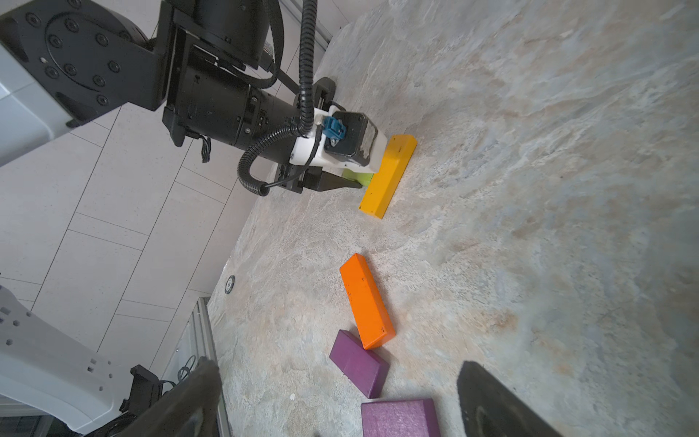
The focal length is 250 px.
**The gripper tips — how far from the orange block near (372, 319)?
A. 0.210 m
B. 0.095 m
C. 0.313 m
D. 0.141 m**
D.

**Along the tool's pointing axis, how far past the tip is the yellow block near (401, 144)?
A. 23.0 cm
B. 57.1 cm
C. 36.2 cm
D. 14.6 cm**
A.

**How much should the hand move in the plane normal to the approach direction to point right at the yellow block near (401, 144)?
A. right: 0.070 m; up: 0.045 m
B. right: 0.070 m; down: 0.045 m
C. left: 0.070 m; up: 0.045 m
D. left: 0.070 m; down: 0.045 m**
A.

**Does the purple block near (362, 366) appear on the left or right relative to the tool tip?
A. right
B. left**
A.

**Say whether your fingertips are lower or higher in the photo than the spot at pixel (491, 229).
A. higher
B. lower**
B.

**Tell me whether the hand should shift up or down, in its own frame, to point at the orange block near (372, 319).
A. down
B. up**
A.

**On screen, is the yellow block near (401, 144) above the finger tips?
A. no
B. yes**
B.

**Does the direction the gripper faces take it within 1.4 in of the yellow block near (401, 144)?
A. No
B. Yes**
A.

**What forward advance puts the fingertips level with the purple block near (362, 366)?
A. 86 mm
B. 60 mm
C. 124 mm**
A.

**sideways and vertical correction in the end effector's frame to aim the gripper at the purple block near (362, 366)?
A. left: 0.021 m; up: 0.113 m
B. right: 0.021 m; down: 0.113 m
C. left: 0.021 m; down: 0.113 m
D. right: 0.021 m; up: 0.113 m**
B.

